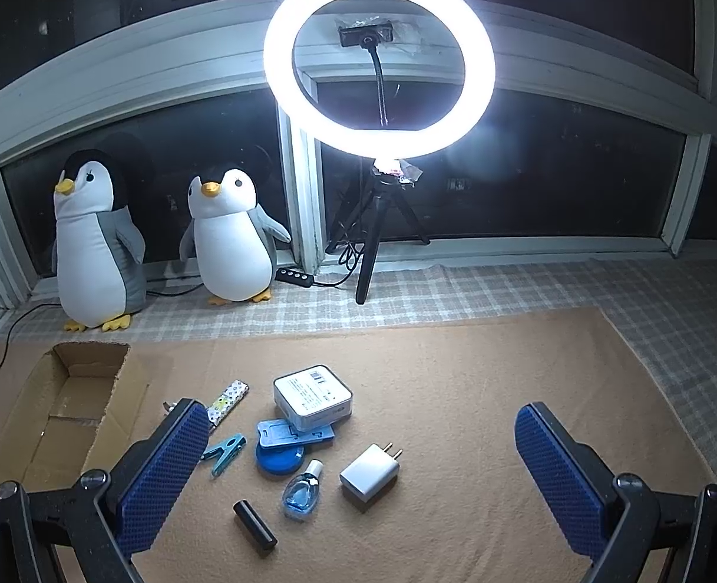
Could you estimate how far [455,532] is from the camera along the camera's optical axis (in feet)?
0.896

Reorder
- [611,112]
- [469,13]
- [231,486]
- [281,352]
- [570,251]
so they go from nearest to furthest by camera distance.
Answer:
[469,13], [231,486], [281,352], [611,112], [570,251]

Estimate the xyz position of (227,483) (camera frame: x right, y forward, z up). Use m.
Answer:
(-0.133, 0.317, -0.195)

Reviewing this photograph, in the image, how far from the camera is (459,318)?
0.525 metres

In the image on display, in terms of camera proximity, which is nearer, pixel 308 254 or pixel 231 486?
pixel 231 486

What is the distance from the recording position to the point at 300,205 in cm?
55.1

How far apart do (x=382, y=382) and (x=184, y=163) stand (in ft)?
1.561

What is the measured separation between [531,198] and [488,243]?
4.99 inches

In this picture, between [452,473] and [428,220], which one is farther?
[428,220]

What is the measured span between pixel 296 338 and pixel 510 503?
1.119ft

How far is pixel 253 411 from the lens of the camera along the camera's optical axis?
0.395 metres

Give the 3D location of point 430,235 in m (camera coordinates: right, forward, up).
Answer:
(0.135, 0.672, 0.106)

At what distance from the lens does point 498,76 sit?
0.447 m

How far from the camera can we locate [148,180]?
54.9 cm

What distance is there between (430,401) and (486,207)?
0.408 m

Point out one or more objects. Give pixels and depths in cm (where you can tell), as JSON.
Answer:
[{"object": "checked cloth", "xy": [654, 302], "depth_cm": 53.5}, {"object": "white square box", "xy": [313, 397], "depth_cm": 37.0}, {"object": "tan mat", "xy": [448, 361], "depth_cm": 45.3}, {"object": "small blue bottle", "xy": [301, 493], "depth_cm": 30.7}, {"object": "lit ring light", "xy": [380, 60]}, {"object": "white plug adapter", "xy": [369, 473], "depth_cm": 30.9}]

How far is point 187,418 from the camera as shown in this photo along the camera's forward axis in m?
0.092

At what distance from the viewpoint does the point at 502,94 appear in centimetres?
51.8
